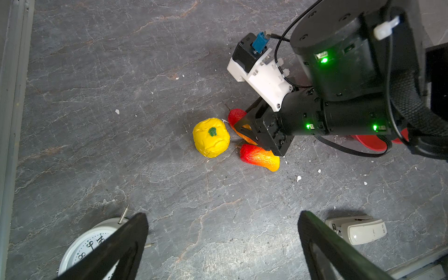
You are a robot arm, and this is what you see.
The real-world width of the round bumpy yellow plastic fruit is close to 5.7 centimetres.
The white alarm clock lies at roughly 21.2 centimetres from the camera.
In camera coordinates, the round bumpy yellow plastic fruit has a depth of 25.2 centimetres.
